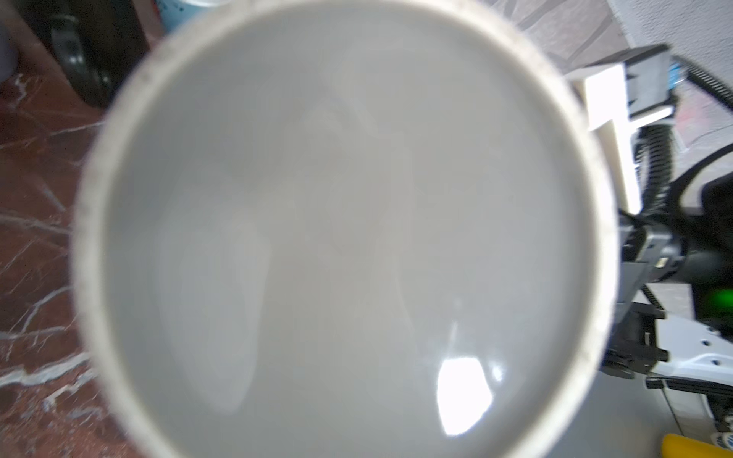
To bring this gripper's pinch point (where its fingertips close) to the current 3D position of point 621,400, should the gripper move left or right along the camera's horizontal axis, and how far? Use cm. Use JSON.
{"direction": "right", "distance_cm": 50.4}

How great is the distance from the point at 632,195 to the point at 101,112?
0.458 metres

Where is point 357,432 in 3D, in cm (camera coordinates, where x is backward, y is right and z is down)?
(-6.3, -0.2, 4.7)

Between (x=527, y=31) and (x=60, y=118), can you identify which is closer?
(x=60, y=118)

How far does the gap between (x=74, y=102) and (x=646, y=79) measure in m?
0.455

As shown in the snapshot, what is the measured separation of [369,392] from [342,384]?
0.023 m

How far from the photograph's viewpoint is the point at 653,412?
0.542 meters

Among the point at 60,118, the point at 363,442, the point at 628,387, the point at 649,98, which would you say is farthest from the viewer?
the point at 628,387

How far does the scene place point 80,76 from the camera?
0.205m

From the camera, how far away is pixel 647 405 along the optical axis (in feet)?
1.765

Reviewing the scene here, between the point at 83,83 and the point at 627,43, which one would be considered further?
the point at 627,43

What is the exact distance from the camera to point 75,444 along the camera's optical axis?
206mm

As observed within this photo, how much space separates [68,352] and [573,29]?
2.917 ft

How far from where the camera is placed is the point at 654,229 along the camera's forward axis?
0.151m

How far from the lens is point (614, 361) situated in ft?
1.048

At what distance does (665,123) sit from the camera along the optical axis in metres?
0.167

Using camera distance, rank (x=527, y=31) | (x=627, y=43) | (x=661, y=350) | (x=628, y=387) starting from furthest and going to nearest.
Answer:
(x=527, y=31)
(x=628, y=387)
(x=627, y=43)
(x=661, y=350)

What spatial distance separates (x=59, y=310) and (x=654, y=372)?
64.6cm

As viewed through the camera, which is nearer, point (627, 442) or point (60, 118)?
point (60, 118)

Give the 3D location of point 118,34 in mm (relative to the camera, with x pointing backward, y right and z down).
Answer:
(-229, -220, -162)

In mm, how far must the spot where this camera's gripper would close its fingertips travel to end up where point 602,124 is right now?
187

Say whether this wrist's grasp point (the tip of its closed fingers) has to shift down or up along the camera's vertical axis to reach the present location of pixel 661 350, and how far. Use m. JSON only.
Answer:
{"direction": "down", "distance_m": 0.080}

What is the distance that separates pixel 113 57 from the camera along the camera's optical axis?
24.1 cm

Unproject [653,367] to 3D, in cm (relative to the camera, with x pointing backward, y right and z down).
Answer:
(-30.0, 33.7, 15.2)

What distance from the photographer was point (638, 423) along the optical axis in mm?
511

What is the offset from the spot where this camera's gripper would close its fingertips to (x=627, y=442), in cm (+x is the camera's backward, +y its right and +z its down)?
(-38.8, 49.3, 32.4)

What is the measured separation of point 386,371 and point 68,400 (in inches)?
11.29
